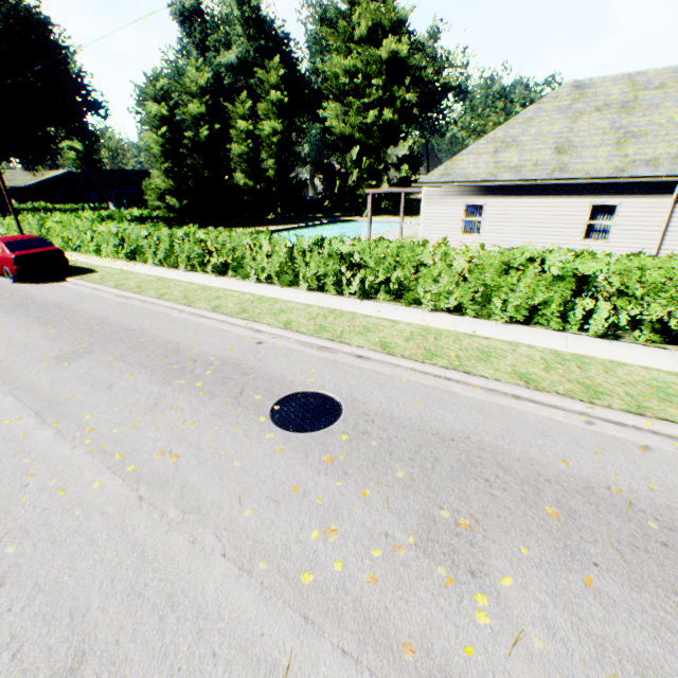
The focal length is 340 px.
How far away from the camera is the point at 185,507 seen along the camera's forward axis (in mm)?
3709

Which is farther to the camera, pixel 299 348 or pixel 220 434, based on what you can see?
pixel 299 348

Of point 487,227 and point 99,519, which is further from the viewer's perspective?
point 487,227

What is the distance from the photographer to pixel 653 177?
12.5 m

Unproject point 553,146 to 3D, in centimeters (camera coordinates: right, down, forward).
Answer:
(941, -843, 1487)

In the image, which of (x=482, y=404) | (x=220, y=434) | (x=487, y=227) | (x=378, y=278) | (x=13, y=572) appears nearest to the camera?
(x=13, y=572)

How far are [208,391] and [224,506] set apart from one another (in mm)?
2568

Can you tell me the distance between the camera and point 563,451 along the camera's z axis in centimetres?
441

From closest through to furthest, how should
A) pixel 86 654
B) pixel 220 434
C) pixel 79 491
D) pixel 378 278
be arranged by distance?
pixel 86 654, pixel 79 491, pixel 220 434, pixel 378 278

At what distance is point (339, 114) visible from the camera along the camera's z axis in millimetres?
42094

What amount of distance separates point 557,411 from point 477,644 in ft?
12.2

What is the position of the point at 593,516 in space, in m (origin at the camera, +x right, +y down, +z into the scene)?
(2.66, 1.85, 3.54)

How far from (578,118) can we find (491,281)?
13101mm

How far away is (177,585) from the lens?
9.77 feet

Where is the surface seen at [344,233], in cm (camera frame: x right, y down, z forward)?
(69, -1255, 4038)

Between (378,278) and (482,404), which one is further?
(378,278)

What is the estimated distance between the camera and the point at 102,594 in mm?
2916

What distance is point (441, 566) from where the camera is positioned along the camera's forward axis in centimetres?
308

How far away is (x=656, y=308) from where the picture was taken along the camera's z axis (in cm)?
671

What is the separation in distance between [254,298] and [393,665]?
949 centimetres

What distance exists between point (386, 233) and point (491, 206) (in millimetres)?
11636

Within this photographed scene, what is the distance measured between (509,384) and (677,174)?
13.0m

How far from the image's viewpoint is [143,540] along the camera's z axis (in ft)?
11.0
